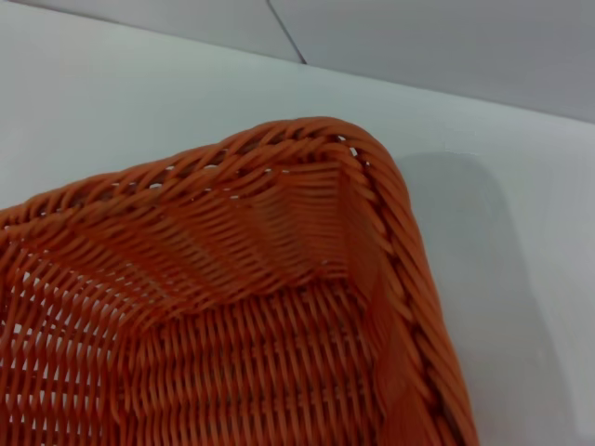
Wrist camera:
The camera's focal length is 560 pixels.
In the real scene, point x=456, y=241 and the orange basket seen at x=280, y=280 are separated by 87 millimeters, point to point.
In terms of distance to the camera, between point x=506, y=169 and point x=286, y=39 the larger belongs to point x=286, y=39.
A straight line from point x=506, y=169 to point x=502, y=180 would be 6 millimeters long.
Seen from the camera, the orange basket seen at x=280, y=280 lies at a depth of 269 millimeters.
